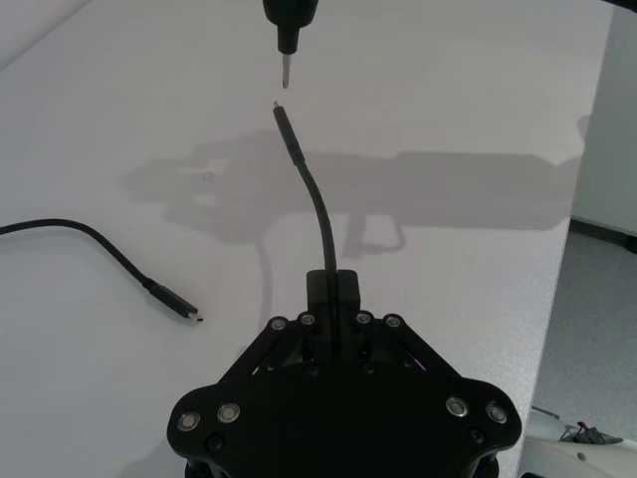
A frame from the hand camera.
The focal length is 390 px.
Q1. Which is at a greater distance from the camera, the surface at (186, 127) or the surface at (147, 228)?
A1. surface at (186, 127)

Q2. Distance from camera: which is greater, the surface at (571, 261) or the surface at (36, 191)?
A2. surface at (571, 261)

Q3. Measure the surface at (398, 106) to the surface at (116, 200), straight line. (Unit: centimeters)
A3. 24

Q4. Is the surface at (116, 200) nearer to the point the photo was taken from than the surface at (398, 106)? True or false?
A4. true

